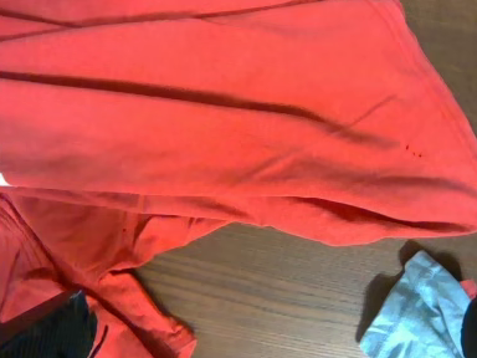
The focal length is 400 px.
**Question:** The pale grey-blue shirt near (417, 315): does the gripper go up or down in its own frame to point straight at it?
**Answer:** Down

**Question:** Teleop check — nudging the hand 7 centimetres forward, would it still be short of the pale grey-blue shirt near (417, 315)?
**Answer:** Yes

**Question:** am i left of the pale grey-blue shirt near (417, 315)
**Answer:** Yes

